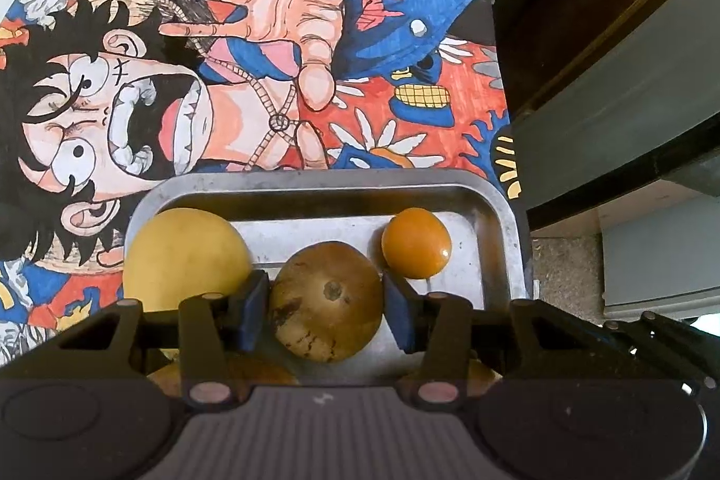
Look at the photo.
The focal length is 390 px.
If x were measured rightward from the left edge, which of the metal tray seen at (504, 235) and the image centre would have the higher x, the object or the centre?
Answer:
the object
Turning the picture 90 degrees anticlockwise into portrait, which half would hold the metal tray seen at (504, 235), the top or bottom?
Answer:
top
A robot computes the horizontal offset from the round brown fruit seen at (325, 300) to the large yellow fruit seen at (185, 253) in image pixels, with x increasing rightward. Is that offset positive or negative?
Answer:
negative
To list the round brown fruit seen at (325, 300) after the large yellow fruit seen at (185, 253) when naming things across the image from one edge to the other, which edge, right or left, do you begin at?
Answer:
left
